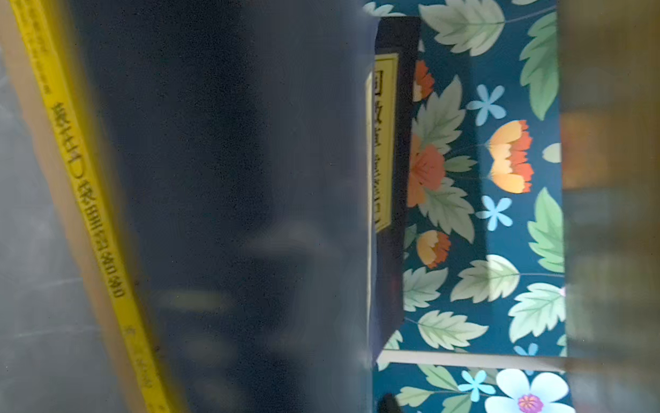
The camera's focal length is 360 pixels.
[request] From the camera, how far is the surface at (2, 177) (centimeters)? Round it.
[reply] The surface at (2, 177) sits about 13 centimeters away.
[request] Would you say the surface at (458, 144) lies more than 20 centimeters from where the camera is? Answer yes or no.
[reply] Yes.
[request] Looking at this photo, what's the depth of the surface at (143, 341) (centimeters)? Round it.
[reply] Roughly 13 centimeters.
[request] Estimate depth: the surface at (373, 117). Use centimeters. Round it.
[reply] The camera is 17 centimeters from the surface at (373, 117).
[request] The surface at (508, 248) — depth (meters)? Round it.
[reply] Maybe 0.34 meters.
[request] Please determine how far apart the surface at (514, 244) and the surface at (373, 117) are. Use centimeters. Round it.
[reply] Roughly 24 centimeters in a straight line.
